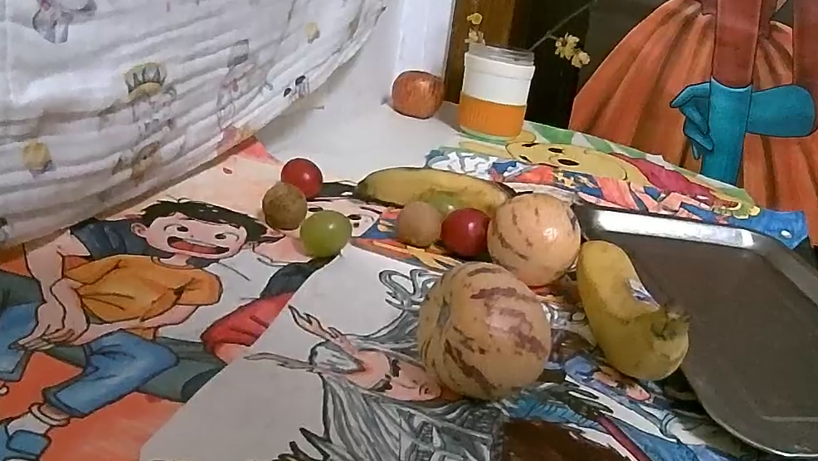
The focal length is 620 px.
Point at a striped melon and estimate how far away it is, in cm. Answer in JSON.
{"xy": [484, 329], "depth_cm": 21.6}
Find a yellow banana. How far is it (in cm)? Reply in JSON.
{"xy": [628, 307], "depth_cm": 26.8}
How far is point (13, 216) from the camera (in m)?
0.25
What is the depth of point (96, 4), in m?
0.25
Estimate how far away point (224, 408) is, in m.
0.21
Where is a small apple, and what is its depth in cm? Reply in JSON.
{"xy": [416, 92], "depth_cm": 72.1}
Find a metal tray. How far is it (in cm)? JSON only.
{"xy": [780, 332], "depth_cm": 33.8}
